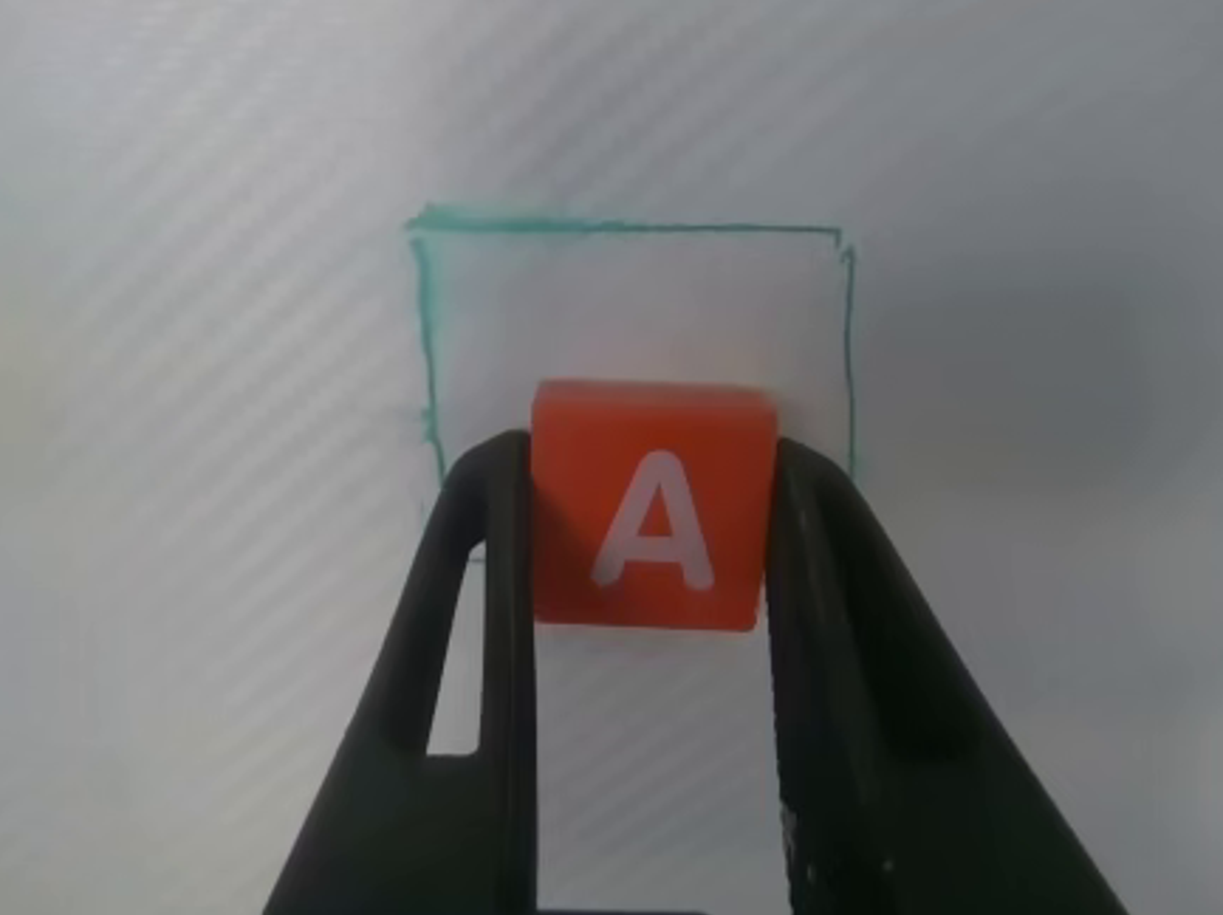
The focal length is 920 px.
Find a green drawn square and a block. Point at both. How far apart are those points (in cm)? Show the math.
Green drawn square: at (636, 241), depth ≈ 11.9 cm
Block: at (653, 506), depth ≈ 11.6 cm
Offset across the image ≈ 3.5 cm
Depth offset = 11.9 − 11.6 = 0.3 cm
Straight-line distance = √(offset across the image² + depth offset²) = √(3.5² + 0.3²) = 3.5 cm
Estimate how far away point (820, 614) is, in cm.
9.2
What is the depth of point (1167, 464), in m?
0.128
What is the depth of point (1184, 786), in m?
0.145
